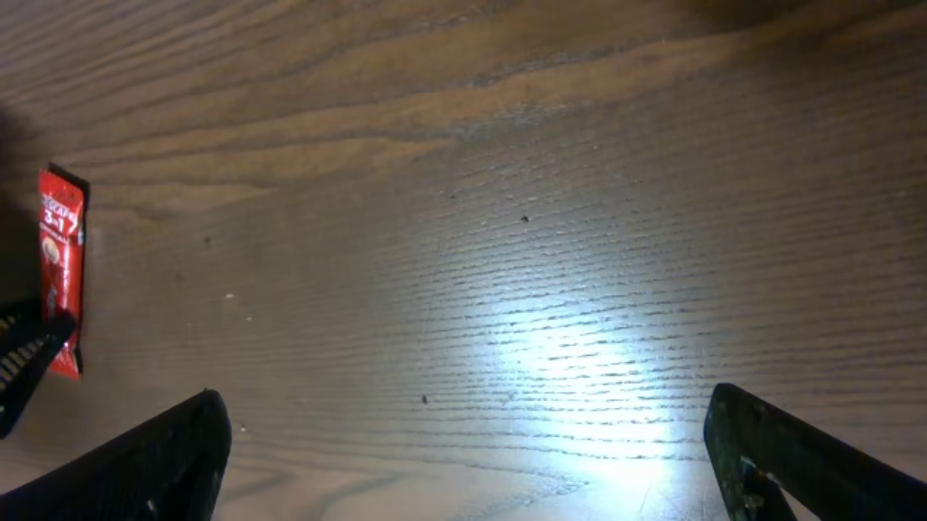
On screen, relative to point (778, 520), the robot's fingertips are higher.
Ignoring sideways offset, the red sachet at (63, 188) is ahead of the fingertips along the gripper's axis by 20.5 cm.
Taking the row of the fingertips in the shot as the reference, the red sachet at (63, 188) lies above it.
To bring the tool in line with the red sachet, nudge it left.
